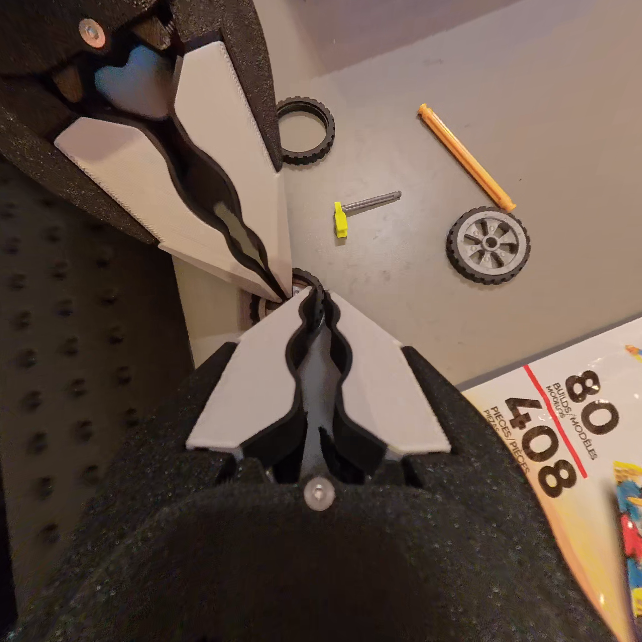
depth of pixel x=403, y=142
about 0.17 m

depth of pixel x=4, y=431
about 0.14 m

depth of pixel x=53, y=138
about 0.09 m

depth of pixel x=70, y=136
about 0.09 m

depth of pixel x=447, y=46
about 0.18 m

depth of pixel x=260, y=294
about 0.14 m

